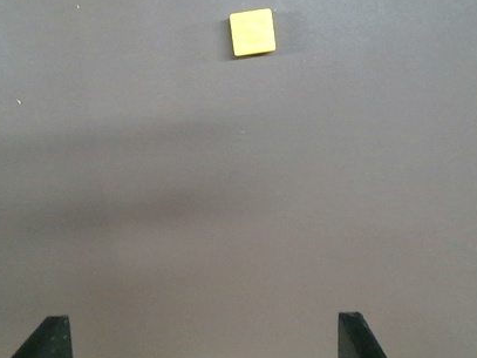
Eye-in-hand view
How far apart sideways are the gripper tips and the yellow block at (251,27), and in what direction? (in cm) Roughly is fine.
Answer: 3 right
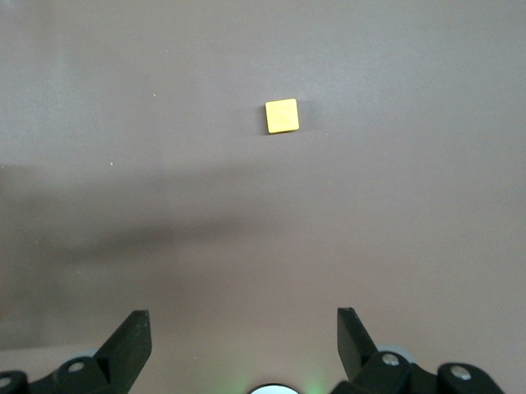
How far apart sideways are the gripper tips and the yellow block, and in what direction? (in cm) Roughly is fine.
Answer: 4 right
